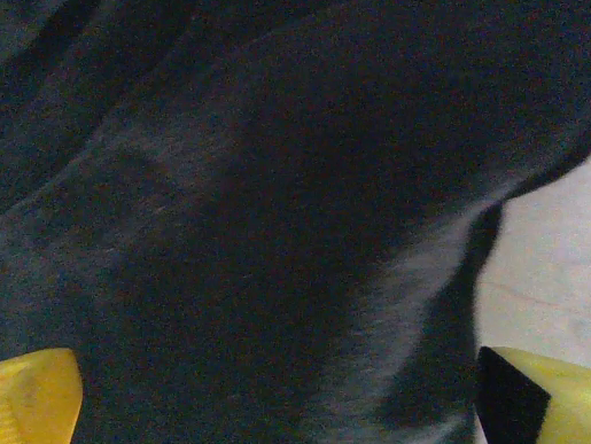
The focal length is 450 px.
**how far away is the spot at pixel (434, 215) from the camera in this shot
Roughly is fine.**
around 10 cm

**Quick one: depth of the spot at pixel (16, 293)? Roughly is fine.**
around 13 cm

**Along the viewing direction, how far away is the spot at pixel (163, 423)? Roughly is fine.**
around 12 cm

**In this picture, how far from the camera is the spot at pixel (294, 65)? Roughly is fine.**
around 11 cm

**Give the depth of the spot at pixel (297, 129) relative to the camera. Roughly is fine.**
around 11 cm

